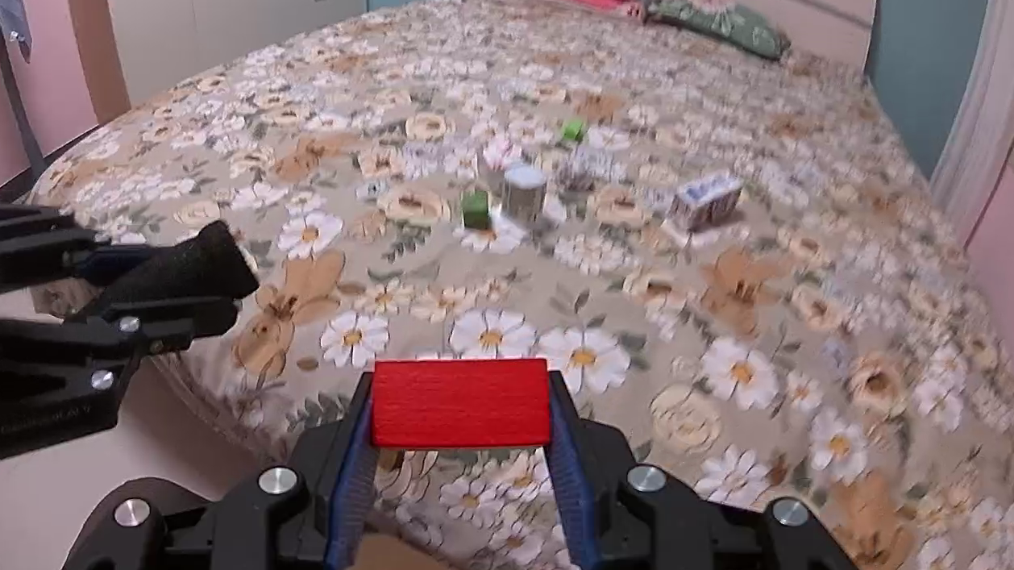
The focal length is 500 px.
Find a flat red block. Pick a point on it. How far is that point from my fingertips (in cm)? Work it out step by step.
Where the fingertips would meet: pixel (463, 405), depth ≈ 12.9 cm
Flat red block: pixel (459, 403), depth ≈ 10.6 cm
Ahead = object depth - fingertip depth = 10.6 - 12.9 = -2.3 cm
Right of the fingertips ≈ -0.1 cm
Down from the fingertips ≈ -0.7 cm
Straight-line distance = √(ahead² + right² + down²) = √((-2.3)² + (-0.1)² + (-0.7)²) = 2.4 cm
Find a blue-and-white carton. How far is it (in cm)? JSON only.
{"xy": [708, 201], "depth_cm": 57.1}
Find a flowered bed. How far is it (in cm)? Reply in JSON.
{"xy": [748, 353], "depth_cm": 41.5}
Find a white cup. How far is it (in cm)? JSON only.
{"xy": [524, 200], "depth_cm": 56.0}
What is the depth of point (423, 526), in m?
0.378
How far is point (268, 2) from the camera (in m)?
2.076
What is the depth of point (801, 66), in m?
1.378
